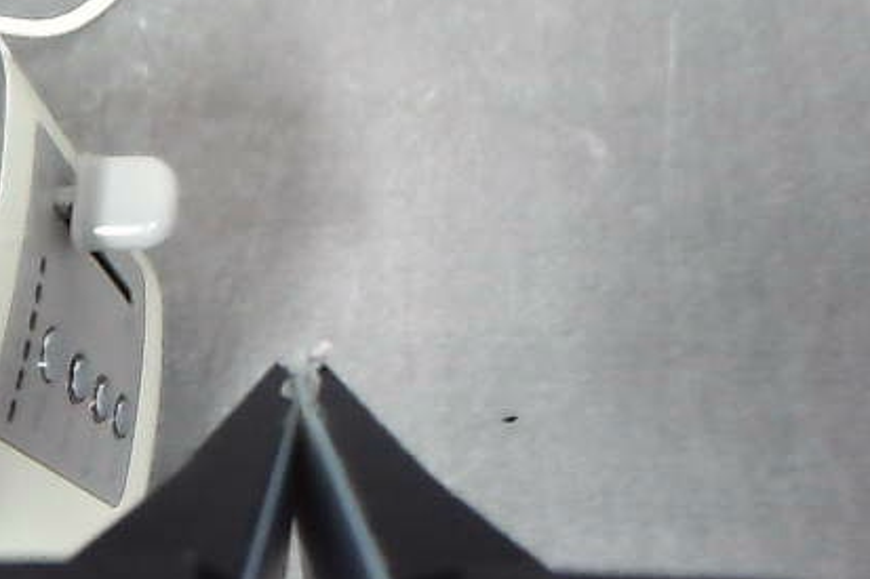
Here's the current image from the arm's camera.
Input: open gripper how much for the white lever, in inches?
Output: 1.1
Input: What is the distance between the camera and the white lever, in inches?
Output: 10.3
